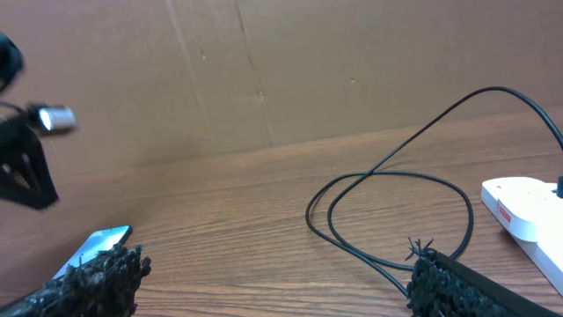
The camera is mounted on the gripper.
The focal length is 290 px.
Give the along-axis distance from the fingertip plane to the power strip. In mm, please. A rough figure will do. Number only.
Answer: 158
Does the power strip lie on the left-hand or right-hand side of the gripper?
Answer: right
